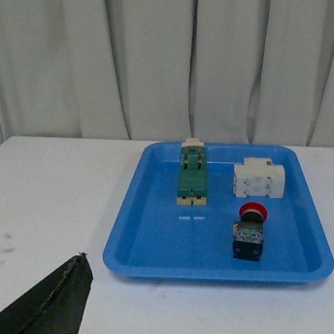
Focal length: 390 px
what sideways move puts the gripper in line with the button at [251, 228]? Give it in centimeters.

It's 4.6 centimeters right.

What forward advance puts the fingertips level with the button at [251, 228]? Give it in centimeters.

Around 30.5 centimeters forward.

